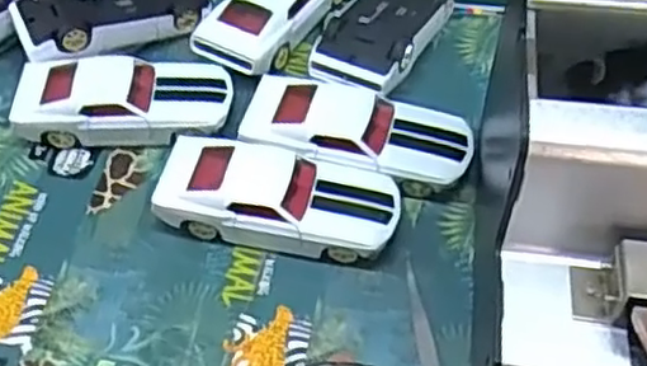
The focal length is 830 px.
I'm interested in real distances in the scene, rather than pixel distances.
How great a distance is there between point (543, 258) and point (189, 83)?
246mm

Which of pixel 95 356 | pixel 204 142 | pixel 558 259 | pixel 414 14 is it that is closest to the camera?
pixel 558 259

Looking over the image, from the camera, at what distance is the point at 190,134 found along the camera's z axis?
0.484m

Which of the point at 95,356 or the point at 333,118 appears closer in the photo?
the point at 95,356

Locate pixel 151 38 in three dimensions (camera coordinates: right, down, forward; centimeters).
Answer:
(-11.4, -9.5, 54.0)

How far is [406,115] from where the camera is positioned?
0.482 meters

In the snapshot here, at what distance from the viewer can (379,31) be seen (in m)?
0.502

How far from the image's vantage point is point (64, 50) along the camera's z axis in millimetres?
506

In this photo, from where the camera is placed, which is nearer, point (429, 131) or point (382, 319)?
point (382, 319)

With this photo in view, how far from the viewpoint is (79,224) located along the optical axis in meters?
0.461

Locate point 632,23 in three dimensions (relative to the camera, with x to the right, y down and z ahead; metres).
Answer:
(0.141, -0.073, 0.383)

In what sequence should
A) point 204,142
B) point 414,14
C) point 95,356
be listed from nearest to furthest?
1. point 95,356
2. point 204,142
3. point 414,14

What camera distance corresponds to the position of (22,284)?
1.434 feet

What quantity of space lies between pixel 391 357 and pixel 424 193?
10.0 centimetres

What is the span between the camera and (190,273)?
441 mm

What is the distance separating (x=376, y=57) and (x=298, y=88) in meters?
0.049

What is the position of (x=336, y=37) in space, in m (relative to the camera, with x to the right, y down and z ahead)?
(0.008, -0.088, 0.498)

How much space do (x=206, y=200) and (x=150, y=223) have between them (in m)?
0.045

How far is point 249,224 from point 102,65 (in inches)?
5.55

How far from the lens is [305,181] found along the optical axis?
0.448m

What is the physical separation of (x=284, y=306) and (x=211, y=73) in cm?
15.9

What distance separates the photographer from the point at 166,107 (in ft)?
1.594
